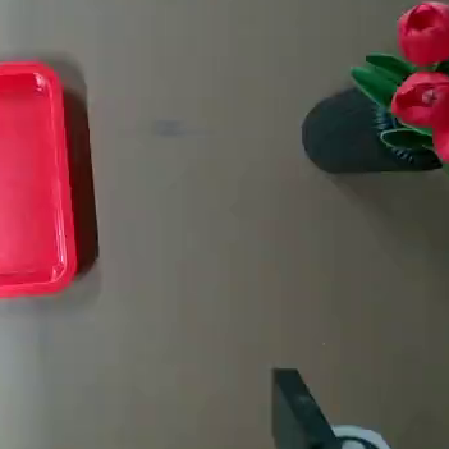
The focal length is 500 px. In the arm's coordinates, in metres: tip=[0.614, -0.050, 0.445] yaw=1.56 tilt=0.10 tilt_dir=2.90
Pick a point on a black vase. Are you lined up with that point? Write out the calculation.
Black vase: pixel (354, 134)
Where the gripper would land: (143, 241)
Offset right in the image ≈ 0.196 m
Offset up in the image ≈ 0.110 m
Image right, in the arm's axes = (cos(yaw), sin(yaw)) = (cos(1.56), sin(1.56)) = (0.011, 1.000)
Image up, in the arm's axes = (-sin(yaw), cos(yaw)) = (-1.000, 0.011)
Move = offset right × image right + offset up × image up = 0.196 × (0.011, 1.000) + 0.110 × (-1.000, 0.011) = (-0.108, 0.197) m
Target = tip + move = (0.614, -0.050) + (-0.108, 0.197) = (0.506, 0.147) m
Distance to move = √((-0.108)² + 0.197²) = 0.225 m
Lined up (within 0.02 m)? 0.225 ≥ 0.02, so no
